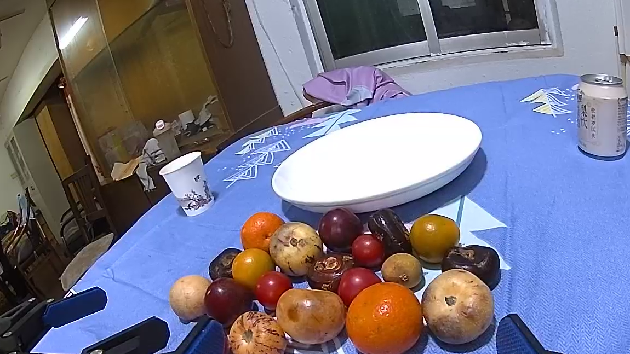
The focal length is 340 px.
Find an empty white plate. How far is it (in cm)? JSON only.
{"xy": [378, 165], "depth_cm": 42.5}
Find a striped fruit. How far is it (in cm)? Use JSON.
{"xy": [256, 338], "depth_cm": 19.5}
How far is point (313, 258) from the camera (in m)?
0.270
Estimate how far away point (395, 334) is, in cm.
17.4
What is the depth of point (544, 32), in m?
1.185
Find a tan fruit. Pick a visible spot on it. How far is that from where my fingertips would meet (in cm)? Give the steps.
Where the fingertips would meet: pixel (363, 315), depth ≈ 12.9 cm
Tan fruit: pixel (456, 306), depth ≈ 17.9 cm
Forward = object depth − fingertip depth = 17.9 − 12.9 = 5.0 cm
Right of the fingertips ≈ 5.2 cm
Down from the fingertips ≈ 1.0 cm
Total distance = √(forward² + right² + down²) = √(5.0² + 5.2² + 1.0²) = 7.3 cm
